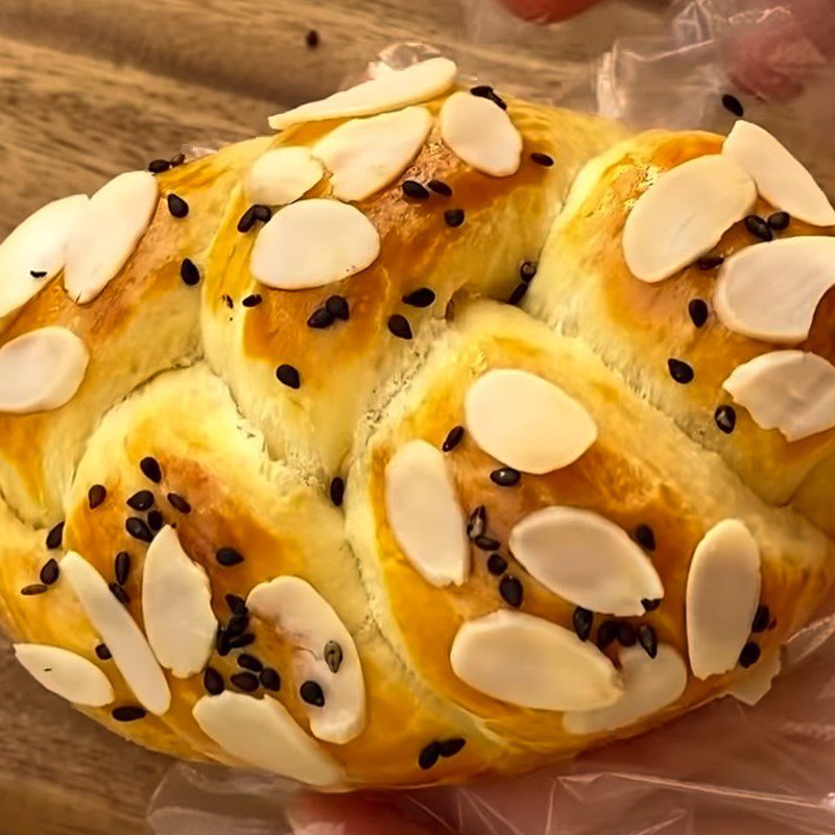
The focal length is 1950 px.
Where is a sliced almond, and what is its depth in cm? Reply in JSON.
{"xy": [376, 93], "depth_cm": 20.9}
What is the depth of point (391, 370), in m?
0.195
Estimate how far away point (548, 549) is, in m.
0.188
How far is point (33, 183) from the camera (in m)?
0.260
